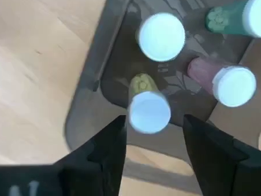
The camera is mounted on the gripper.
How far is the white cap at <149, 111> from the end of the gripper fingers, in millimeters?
roughly 9 mm
